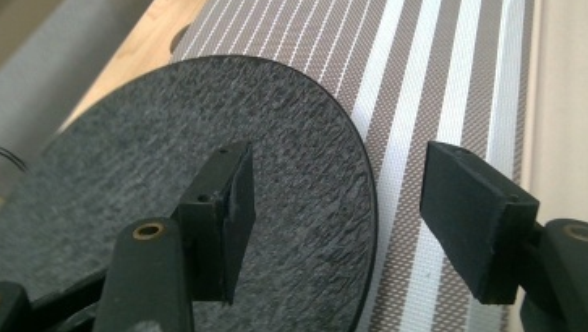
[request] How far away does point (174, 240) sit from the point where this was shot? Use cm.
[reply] The depth is 6.7 cm.
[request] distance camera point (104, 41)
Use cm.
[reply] 155.4 cm from the camera.
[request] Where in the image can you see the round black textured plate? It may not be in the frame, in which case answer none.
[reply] (120, 156)
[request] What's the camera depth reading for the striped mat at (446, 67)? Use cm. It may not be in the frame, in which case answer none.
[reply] It's 18.8 cm away.
